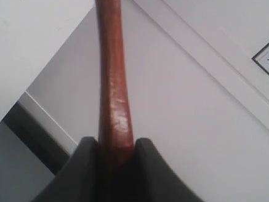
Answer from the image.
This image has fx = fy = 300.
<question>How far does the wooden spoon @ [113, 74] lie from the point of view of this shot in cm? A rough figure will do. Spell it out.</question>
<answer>Eleven centimetres.</answer>
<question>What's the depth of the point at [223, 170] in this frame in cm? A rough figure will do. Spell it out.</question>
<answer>One hundred eight centimetres.</answer>
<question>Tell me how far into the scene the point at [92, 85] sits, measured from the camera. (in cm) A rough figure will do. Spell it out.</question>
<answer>One hundred ten centimetres.</answer>
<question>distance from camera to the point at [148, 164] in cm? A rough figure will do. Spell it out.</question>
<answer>Ten centimetres.</answer>
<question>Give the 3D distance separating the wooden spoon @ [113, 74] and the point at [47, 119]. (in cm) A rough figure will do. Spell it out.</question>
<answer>One hundred thirteen centimetres.</answer>
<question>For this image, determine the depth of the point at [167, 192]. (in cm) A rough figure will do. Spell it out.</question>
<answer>Eight centimetres.</answer>
